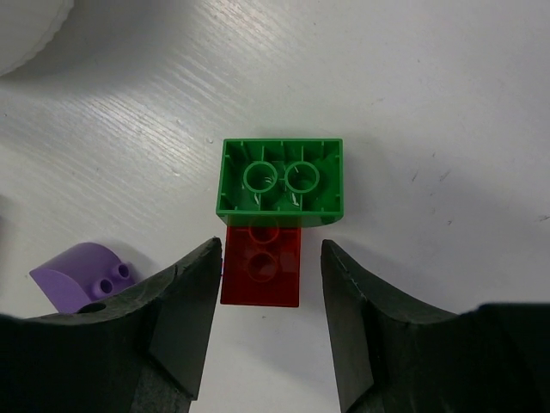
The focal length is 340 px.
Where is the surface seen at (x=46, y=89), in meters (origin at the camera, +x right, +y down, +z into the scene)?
(-0.113, -0.055, 0.160)

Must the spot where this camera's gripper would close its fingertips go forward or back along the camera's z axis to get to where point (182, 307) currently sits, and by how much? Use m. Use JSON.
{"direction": "back", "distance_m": 0.054}

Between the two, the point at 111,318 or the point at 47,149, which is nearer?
the point at 111,318

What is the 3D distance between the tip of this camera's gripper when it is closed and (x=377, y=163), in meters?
0.06

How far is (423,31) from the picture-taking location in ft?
0.46

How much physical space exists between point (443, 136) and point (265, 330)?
0.13 meters

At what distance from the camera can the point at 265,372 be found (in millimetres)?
194

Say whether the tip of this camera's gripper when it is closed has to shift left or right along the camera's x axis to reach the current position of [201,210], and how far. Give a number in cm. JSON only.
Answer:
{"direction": "left", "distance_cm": 3.5}

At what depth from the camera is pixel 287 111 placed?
0.502 ft

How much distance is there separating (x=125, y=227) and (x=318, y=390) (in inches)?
5.58

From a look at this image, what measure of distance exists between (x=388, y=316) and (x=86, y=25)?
17.2 cm

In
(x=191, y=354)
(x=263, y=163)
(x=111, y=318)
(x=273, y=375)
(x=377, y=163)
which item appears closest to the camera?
(x=111, y=318)

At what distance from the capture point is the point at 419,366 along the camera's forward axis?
50 millimetres

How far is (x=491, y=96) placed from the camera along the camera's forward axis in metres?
0.14

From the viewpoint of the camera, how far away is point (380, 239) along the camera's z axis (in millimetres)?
166

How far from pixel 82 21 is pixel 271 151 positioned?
10.6 centimetres

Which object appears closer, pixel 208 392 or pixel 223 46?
pixel 223 46

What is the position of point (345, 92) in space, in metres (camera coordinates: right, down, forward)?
(0.028, -0.049, 0.149)

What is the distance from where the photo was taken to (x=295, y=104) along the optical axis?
0.499ft

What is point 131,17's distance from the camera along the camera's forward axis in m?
0.15

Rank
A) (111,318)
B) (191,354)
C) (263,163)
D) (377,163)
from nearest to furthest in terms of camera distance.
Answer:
(111,318) < (191,354) < (263,163) < (377,163)

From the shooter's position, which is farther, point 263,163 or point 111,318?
point 263,163

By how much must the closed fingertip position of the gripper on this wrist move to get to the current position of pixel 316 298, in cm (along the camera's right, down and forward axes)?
(2.4, 3.1, 2.9)

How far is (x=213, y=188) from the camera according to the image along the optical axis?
16.7 cm

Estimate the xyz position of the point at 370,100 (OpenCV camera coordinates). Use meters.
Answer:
(0.039, -0.046, 0.149)

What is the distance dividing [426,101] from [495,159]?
4.2 cm

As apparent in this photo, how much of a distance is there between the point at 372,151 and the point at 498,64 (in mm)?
62
